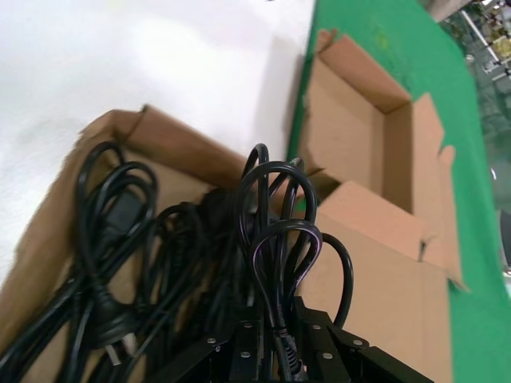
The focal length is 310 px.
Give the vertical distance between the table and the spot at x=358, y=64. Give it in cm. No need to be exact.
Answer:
4 centimetres
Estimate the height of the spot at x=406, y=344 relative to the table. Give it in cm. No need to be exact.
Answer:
6 centimetres
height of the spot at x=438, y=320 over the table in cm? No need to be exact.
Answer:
6 centimetres
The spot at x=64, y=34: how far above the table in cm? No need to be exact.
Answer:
0 centimetres
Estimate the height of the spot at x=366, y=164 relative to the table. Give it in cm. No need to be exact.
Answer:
0 centimetres
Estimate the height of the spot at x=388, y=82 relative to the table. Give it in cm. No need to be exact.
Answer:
5 centimetres
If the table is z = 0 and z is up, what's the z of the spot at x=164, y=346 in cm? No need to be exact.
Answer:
2 centimetres
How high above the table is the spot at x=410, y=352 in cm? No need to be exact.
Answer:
6 centimetres
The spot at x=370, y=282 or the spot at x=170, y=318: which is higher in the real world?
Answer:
The spot at x=370, y=282
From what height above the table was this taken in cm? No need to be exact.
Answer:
29 centimetres
